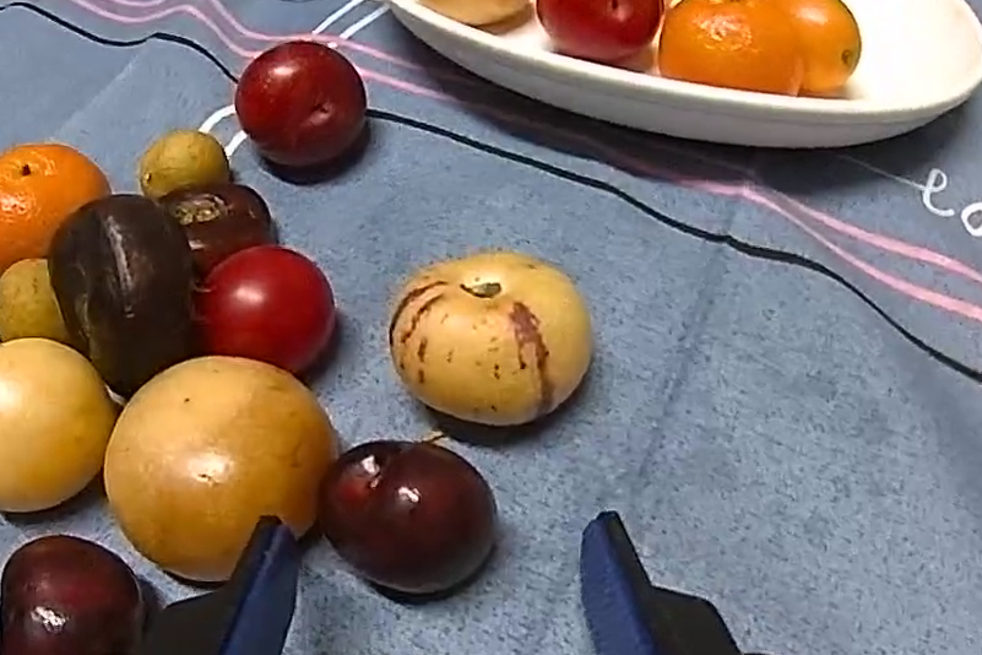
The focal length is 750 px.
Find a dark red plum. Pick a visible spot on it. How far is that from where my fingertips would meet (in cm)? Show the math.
Where the fingertips would meet: pixel (448, 549), depth ≈ 12.9 cm
Dark red plum: pixel (410, 518), depth ≈ 12.2 cm
Forward = object depth - fingertip depth = 12.2 - 12.9 = -0.7 cm
Right of the fingertips ≈ -0.6 cm
Down from the fingertips ≈ -0.8 cm
Straight-line distance = √(forward² + right² + down²) = √((-0.7)² + (-0.6)² + (-0.8)²) = 1.2 cm
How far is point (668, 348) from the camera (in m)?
0.169
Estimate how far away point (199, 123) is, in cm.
24.1
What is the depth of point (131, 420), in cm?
13.6
